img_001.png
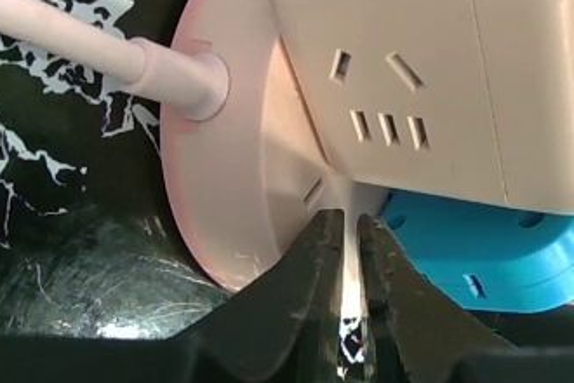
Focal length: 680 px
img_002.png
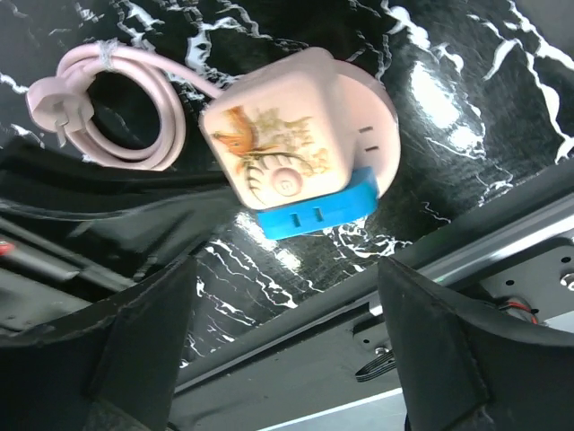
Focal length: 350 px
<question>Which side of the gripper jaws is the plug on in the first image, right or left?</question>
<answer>right</answer>
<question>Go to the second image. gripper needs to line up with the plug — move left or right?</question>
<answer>left</answer>
